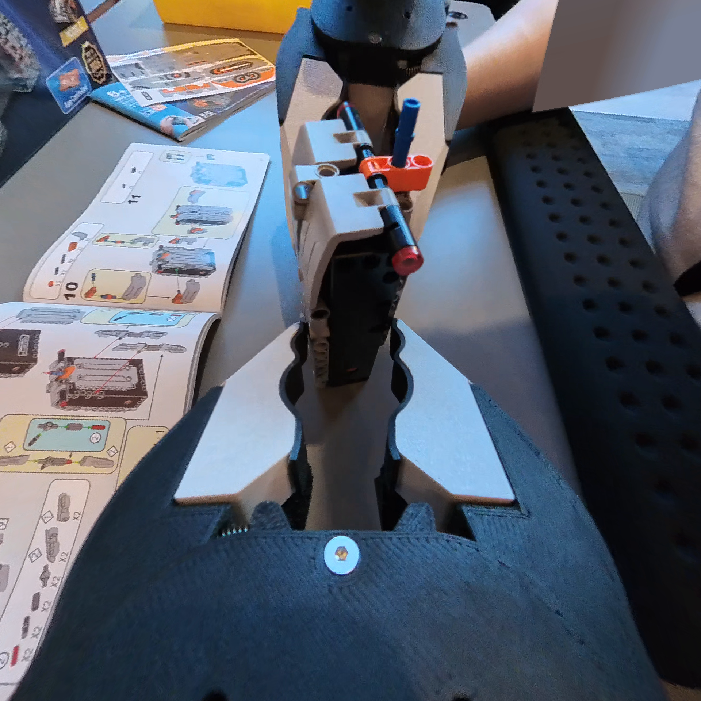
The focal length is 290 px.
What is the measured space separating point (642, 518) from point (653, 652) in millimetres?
49

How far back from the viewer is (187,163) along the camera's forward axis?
26.4cm

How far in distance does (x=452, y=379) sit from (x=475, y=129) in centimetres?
35.6

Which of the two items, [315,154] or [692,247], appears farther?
[692,247]

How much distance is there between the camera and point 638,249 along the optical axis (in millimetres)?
219

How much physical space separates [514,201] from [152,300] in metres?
0.29

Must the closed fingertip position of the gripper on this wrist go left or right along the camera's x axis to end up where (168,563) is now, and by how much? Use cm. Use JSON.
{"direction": "left", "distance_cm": 3.2}

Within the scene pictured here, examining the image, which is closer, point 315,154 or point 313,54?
point 315,154

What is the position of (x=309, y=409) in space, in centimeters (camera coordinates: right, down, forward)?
(-2.4, 3.4, 16.9)

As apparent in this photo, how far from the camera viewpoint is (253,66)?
35.5 centimetres

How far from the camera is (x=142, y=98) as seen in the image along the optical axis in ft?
0.99

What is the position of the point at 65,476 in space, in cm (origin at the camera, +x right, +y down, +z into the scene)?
(-13.5, 6.0, 13.9)

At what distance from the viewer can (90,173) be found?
9.89 inches

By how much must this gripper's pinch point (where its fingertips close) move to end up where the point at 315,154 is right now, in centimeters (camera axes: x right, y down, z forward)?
(-1.0, -4.6, -6.1)

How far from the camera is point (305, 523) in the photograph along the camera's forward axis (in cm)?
14.2

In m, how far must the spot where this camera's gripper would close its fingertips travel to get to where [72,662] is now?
0.13

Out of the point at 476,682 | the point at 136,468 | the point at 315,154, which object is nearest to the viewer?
the point at 476,682

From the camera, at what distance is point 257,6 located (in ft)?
1.27

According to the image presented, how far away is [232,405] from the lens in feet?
0.28

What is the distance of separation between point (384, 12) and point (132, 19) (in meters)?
0.49

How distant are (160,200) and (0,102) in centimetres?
13.4

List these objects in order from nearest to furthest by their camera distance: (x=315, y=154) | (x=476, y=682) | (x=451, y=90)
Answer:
(x=476, y=682) → (x=315, y=154) → (x=451, y=90)

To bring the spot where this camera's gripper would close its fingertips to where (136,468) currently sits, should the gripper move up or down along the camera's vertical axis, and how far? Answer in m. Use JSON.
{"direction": "down", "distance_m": 0.042}

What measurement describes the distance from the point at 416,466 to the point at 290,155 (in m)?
0.15

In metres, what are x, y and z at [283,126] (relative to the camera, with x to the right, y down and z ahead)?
(-0.034, -0.115, 0.151)

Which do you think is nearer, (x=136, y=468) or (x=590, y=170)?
(x=136, y=468)

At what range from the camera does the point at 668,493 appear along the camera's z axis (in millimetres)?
140
